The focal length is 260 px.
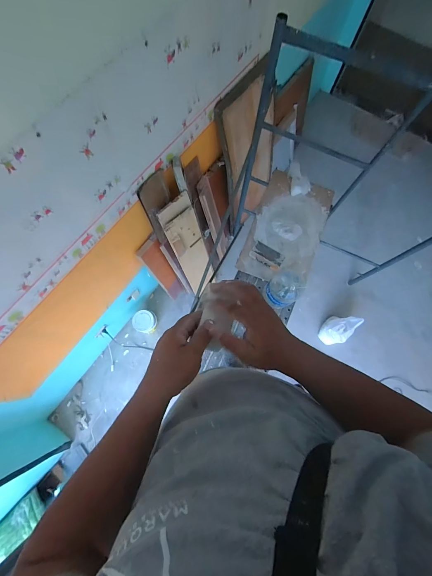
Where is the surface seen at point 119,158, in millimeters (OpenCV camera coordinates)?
(-395, -530, 1047)

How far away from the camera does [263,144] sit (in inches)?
75.17

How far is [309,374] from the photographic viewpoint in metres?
0.392

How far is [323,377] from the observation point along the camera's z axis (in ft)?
1.269

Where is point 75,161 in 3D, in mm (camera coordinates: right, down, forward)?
(-491, -442, 898)

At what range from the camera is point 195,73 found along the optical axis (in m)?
1.132

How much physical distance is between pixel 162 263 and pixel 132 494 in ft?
5.066

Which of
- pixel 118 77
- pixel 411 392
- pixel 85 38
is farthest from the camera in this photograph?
pixel 411 392

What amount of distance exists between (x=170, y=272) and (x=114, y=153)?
970 mm

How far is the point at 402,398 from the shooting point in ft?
1.191

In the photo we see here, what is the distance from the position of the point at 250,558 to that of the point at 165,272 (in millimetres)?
1755

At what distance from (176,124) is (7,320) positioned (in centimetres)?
114.2

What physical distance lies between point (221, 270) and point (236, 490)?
6.530 ft

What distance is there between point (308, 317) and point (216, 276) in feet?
2.777

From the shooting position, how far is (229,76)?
133.4cm

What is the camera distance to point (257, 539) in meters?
0.178

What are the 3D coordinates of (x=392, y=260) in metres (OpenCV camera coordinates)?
(1.560, -0.243, 2.272)

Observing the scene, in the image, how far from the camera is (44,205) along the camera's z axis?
887 millimetres

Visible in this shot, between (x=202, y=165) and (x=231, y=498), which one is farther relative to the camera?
(x=202, y=165)

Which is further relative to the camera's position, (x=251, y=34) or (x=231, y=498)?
(x=251, y=34)

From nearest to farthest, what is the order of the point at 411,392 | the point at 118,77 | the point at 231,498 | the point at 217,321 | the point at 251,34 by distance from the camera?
1. the point at 231,498
2. the point at 217,321
3. the point at 118,77
4. the point at 251,34
5. the point at 411,392

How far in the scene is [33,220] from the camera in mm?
884

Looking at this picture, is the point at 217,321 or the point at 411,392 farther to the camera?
the point at 411,392
